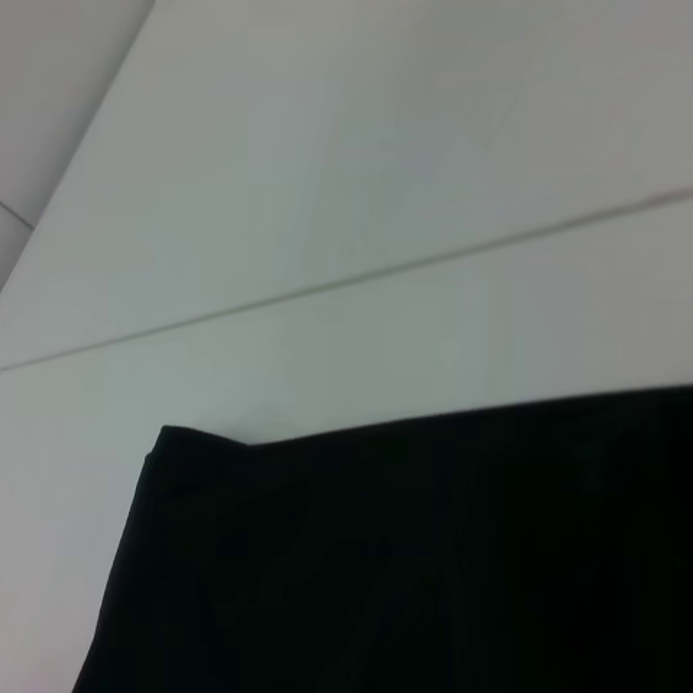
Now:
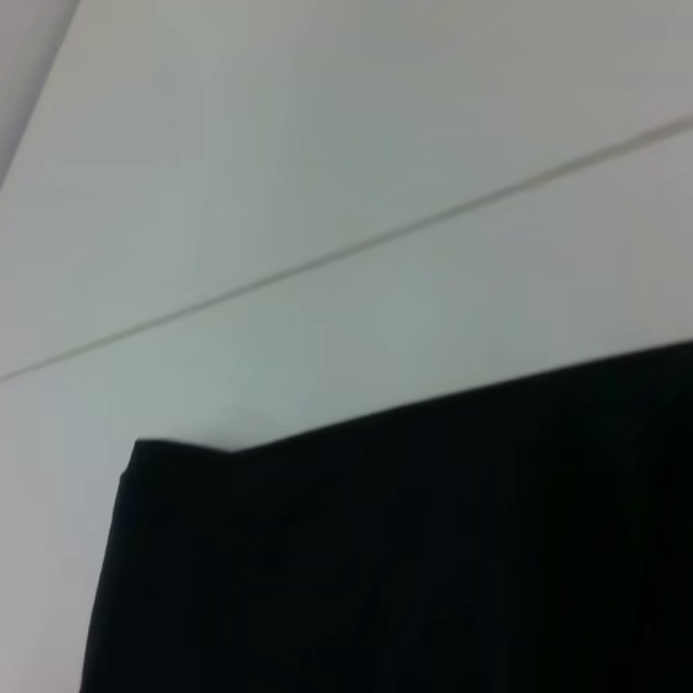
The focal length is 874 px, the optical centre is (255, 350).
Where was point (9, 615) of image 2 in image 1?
[33, 576]
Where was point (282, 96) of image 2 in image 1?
[331, 121]
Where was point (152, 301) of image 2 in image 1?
[191, 301]
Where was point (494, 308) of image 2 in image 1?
[497, 338]
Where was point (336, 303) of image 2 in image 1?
[358, 319]
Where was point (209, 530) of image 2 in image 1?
[221, 513]
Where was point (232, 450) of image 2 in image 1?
[249, 444]
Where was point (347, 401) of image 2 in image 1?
[358, 409]
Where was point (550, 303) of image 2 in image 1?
[547, 338]
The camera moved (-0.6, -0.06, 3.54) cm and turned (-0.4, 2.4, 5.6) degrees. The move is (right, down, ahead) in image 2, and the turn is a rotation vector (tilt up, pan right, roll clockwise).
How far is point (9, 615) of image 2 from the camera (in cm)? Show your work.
In image 1: (33, 576)
Lens distortion: small
With the camera's turn undone = (33, 576) rotated by (0.4, -2.4, -5.6) degrees = (17, 595)
Disparity in y = 595 - 615 = -20 px
Pixels from centre = 595 - 350 = 245 px
Depth = (focal length * move down - pixels from centre * move ahead) / disparity = (874 * (-0.06) - 245 * 3.54) / (-20) = (-52.44 - 867.3) / (-20) = -919.74 / (-20) = 46.0 cm
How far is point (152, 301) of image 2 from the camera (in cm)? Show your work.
In image 1: (191, 301)
Lens distortion: small
With the camera's turn undone = (191, 301) rotated by (0.4, -2.4, -5.6) degrees = (149, 303)
Disparity in x = 149 - 152 = -3 px, too small to triangulate
Depth by eye ~ 50.8 cm
